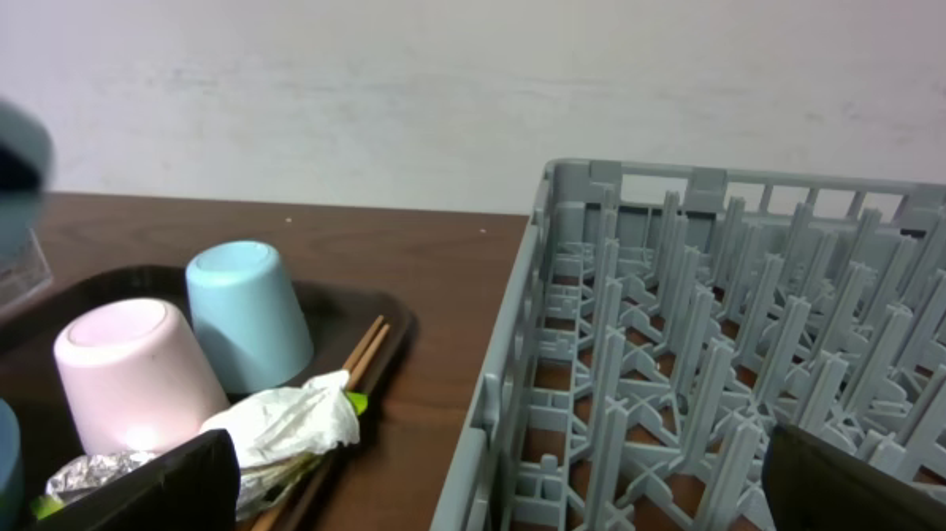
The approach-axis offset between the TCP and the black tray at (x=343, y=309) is 30.7 cm.
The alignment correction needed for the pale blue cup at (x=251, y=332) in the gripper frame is 16.0 cm to the left and 9.1 cm down.
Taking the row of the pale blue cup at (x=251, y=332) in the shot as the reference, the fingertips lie below it.
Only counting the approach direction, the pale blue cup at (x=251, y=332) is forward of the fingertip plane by 20.9 cm.
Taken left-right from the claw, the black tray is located 13.5 cm to the left.
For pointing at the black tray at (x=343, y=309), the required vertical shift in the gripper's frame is down.
